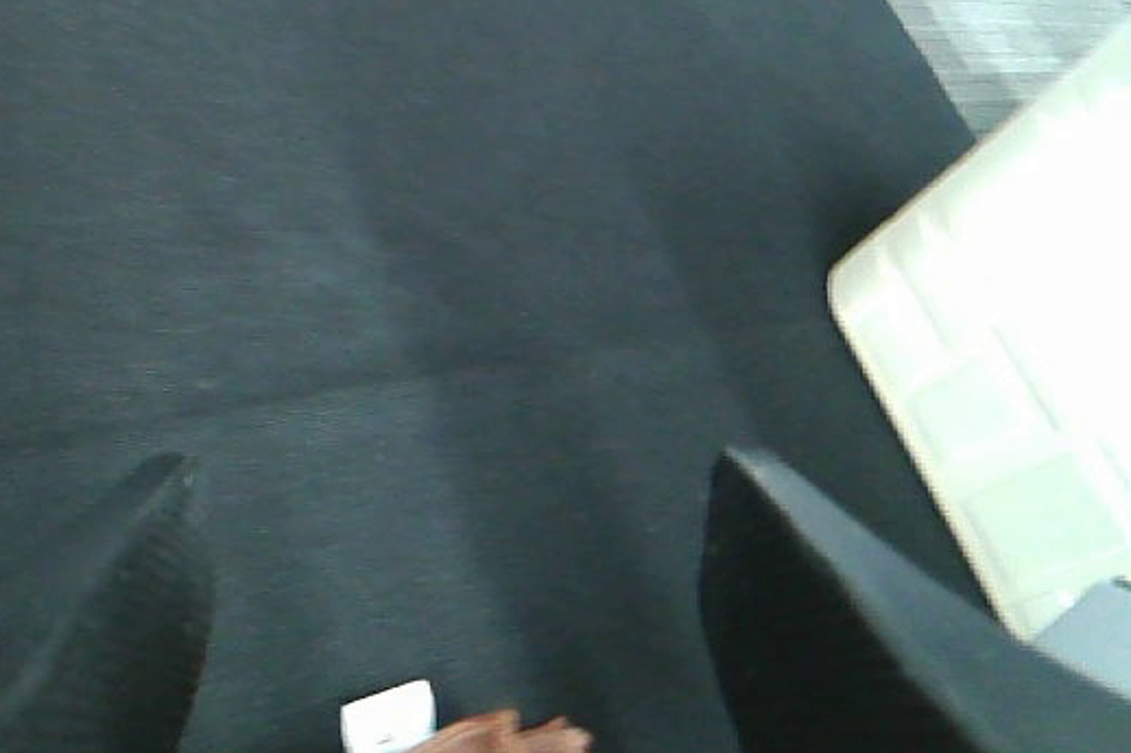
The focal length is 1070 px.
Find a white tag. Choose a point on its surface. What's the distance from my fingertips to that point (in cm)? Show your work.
Where the fingertips would meet: pixel (456, 530), depth ≈ 12.1 cm
White tag: pixel (389, 723), depth ≈ 32.9 cm
Ahead = object depth − fingertip depth = 32.9 − 12.1 = 20.8 cm
Right of the fingertips ≈ -2.0 cm
Down from the fingertips ≈ 11.3 cm
Total distance = √(ahead² + right² + down²) = √(20.8² + (-2.0)² + 11.3²) = 23.8 cm
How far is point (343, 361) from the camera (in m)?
0.388
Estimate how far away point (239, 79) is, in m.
0.430
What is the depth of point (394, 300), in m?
0.412
